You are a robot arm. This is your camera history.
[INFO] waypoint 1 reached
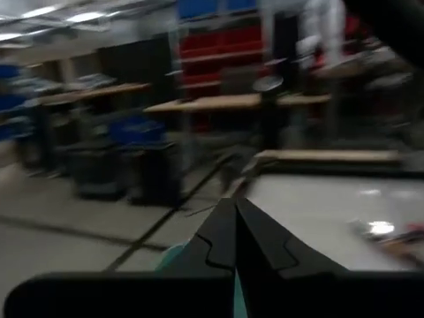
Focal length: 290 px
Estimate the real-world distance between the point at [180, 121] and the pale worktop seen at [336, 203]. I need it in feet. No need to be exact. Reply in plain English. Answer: distance from the point at [180, 121] to the pale worktop seen at [336, 203] is roughly 11 ft
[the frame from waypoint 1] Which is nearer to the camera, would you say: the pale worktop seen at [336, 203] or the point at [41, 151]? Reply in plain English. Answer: Out of the pale worktop seen at [336, 203] and the point at [41, 151], closest to the camera is the pale worktop seen at [336, 203].
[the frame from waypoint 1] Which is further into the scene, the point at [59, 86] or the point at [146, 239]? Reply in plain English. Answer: Of the point at [59, 86] and the point at [146, 239], the one farther from the camera is the point at [59, 86].
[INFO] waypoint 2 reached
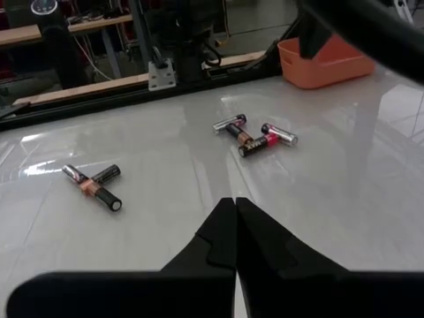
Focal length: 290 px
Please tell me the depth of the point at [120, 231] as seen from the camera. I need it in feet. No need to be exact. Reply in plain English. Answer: From the viewpoint of this photo, the point at [120, 231] is 1 ft away.
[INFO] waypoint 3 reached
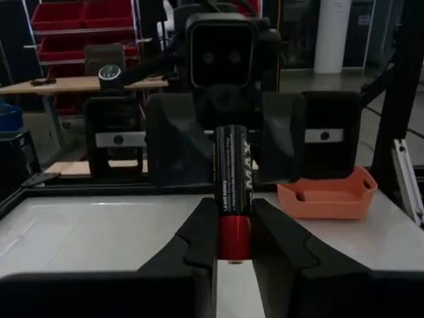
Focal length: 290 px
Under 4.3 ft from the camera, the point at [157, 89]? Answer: No
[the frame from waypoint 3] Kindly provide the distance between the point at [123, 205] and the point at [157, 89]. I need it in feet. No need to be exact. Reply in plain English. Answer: The point at [123, 205] and the point at [157, 89] sit about 7 ft from each other.
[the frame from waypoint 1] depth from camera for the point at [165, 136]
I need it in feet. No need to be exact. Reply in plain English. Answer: From the lens, the point at [165, 136] is about 11 ft away.
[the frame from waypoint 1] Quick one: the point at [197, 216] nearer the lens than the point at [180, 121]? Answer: Yes
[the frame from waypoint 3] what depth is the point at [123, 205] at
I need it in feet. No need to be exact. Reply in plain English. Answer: The camera is separated from the point at [123, 205] by 2 ft.
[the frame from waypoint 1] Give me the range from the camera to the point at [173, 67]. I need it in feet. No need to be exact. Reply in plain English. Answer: The point at [173, 67] has a depth from the camera of 13 ft.
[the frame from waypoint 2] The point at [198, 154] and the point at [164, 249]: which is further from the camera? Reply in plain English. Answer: Given the point at [198, 154] and the point at [164, 249], the farther one from the lens is the point at [198, 154].
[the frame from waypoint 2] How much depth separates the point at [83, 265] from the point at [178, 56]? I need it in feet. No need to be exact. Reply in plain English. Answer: The distance from the camera to the point at [178, 56] minus the distance to the point at [83, 265] comes out to 1 ft.
